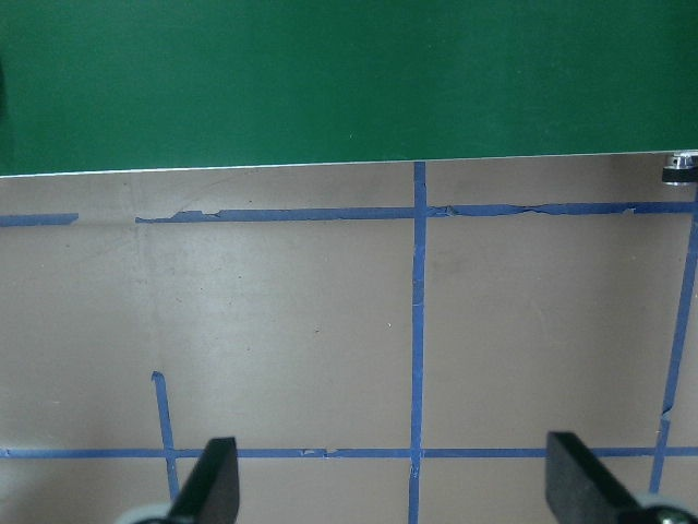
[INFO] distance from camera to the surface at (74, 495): 52 cm
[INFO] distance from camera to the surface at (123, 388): 49 cm
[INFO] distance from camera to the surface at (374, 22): 34 cm
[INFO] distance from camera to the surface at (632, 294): 45 cm
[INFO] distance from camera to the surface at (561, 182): 43 cm
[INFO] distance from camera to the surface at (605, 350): 46 cm
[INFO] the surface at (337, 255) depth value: 45 cm
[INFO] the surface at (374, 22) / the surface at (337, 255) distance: 19 cm
